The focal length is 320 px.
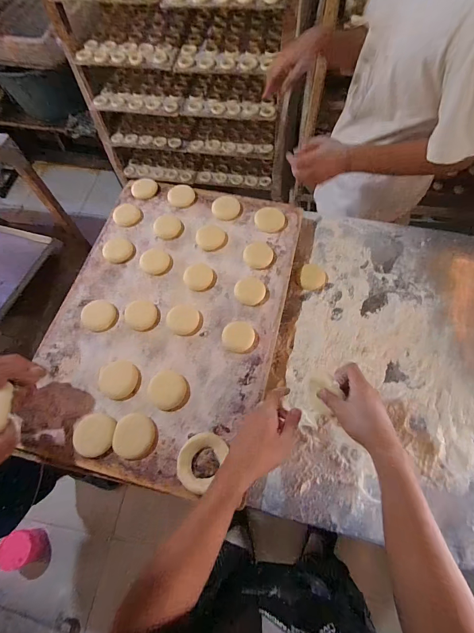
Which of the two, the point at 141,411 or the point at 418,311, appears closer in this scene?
the point at 141,411

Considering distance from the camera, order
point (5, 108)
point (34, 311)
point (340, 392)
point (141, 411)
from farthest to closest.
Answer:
1. point (5, 108)
2. point (34, 311)
3. point (141, 411)
4. point (340, 392)

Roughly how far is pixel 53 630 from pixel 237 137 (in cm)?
217.8

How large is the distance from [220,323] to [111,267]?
273 mm

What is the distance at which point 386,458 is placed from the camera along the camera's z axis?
1.365 feet

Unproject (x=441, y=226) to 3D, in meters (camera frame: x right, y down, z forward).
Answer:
(1.141, -0.504, 1.784)

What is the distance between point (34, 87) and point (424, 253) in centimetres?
187.7

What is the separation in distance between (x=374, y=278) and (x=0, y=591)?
1.753 metres

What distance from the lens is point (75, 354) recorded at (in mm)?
601

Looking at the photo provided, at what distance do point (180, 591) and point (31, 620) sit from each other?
147.1 centimetres

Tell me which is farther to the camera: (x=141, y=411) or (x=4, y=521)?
(x=4, y=521)

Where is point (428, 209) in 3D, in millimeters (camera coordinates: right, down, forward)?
(1062, -591, 1775)

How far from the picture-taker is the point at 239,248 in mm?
687

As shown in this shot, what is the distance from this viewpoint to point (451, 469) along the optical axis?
52.5 cm

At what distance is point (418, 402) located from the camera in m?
0.572

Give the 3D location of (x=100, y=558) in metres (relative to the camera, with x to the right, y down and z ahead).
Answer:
(-0.565, 1.000, 1.325)

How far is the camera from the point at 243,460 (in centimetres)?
40.2

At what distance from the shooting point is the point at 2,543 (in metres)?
1.237

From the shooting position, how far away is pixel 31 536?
127.8cm

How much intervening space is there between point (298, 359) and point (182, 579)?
380 mm

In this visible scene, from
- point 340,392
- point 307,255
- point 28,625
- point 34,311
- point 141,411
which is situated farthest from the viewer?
point 34,311

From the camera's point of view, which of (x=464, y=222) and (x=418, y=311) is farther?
(x=464, y=222)

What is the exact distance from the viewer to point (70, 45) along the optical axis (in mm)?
1342
